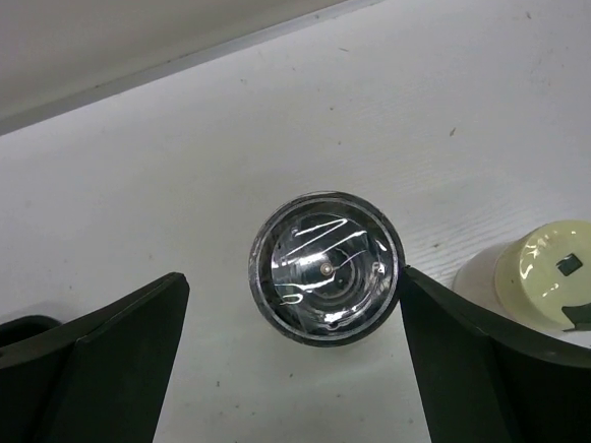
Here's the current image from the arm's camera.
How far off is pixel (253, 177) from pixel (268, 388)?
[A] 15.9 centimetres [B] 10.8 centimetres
A
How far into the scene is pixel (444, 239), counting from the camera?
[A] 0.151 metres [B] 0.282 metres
B
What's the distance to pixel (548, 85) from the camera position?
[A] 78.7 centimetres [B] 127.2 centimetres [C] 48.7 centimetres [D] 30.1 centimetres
D
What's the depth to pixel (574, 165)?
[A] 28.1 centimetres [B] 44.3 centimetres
A
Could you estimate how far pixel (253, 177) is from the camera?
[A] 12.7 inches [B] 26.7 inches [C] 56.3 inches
A
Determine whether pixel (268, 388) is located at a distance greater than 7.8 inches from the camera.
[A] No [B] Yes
B
